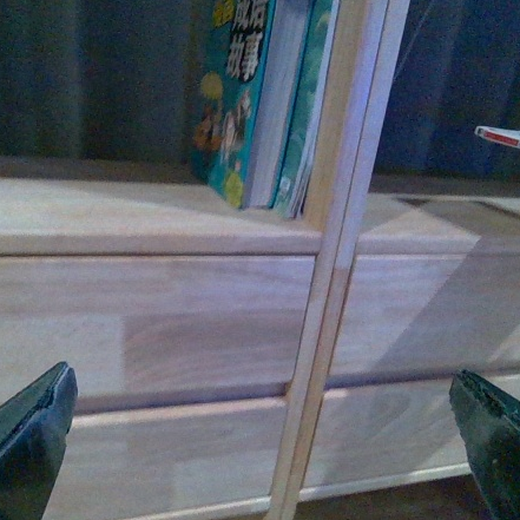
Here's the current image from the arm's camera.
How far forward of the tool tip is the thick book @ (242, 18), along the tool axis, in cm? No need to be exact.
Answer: 39
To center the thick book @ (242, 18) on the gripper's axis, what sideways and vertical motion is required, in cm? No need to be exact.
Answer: right 1; up 7
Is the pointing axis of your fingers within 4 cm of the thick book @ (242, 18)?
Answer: No
